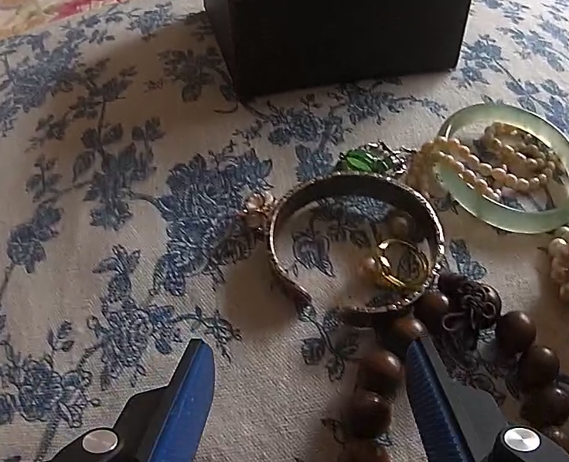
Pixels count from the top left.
Operator: Could you check which is nearer to the camera, point <306, 94> or point <298, 261>?
Robot: point <298, 261>
Operator: The wooden beads at pixel <378, 427> and point <386, 10>: distance in cm?
Robot: 18.6 centimetres
Operator: Could you figure out which of the floral quilt at pixel <58, 2> and the wooden beads at pixel <378, 427> is farther away?
Robot: the floral quilt
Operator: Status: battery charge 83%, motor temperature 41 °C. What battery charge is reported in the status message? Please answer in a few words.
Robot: 83%
Operator: Report the depth value at point <12, 324>. I need it in cm.
Robot: 15.1 centimetres
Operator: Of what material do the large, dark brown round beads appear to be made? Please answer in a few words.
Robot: Polished wood
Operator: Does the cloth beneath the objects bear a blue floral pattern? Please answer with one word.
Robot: Yes
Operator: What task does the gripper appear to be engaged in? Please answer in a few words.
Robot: Picking up or sorting jewellery
